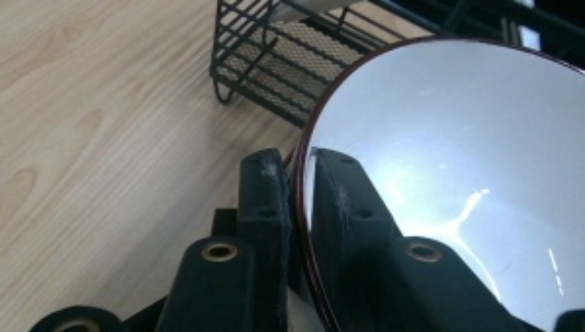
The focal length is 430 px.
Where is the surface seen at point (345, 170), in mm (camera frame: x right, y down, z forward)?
(11, 1, 95)

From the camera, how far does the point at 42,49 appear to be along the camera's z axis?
0.251 metres

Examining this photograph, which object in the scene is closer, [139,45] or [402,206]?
[402,206]

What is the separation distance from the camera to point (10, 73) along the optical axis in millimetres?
236

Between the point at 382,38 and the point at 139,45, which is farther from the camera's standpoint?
the point at 382,38

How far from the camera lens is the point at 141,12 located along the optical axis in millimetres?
289

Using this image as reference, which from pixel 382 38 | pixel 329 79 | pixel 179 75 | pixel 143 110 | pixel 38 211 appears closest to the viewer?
pixel 38 211

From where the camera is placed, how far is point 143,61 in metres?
0.265

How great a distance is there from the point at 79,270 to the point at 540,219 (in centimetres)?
19.9

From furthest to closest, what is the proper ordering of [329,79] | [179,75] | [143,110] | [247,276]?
[329,79]
[179,75]
[143,110]
[247,276]

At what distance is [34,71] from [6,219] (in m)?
0.098

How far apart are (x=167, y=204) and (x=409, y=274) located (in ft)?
0.561

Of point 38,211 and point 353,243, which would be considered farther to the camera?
point 38,211

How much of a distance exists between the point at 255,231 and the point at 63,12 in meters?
0.268

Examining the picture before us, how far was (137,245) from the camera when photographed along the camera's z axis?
0.656 feet

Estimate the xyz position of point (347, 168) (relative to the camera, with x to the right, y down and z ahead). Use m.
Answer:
(0.012, 0.001, 0.096)

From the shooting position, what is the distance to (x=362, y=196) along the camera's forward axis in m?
0.086

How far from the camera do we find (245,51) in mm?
272

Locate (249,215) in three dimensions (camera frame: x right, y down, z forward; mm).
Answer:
(-8, 9, 80)

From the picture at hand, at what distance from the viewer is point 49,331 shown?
55 millimetres

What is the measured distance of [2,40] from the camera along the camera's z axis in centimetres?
24.9

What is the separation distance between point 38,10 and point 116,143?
122mm
